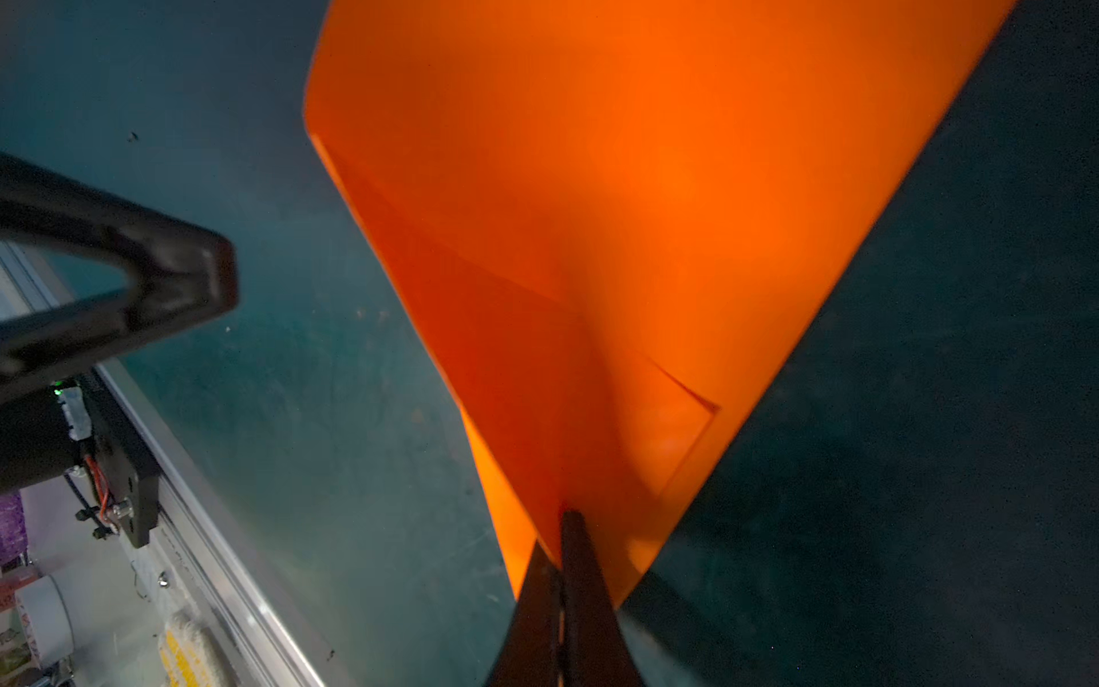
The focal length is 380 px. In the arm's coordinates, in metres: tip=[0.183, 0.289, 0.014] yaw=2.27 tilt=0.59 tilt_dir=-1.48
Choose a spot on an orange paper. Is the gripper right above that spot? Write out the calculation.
Orange paper: at (616, 177)
Going straight down, the gripper lands at: (559, 524)
Offset right in the picture: about 0.017 m
Offset up in the picture: about 0.077 m
Picture right, in the arm's axes = (cos(yaw), sin(yaw)) = (cos(2.27), sin(2.27)) = (-0.644, 0.765)
Picture up, in the arm's axes = (-sin(yaw), cos(yaw)) = (-0.765, -0.644)
Move = offset right * picture right + offset up * picture up = 0.017 * (-0.644, 0.765) + 0.077 * (-0.765, -0.644) = (-0.070, -0.037) m
Goal = tip + move = (0.183, 0.289) + (-0.070, -0.037) = (0.113, 0.252) m
Length of the move = sqrt((-0.070)^2 + (-0.037)^2) = 0.079 m
Lined up (within 0.02 m)? 0.079 >= 0.02, so no
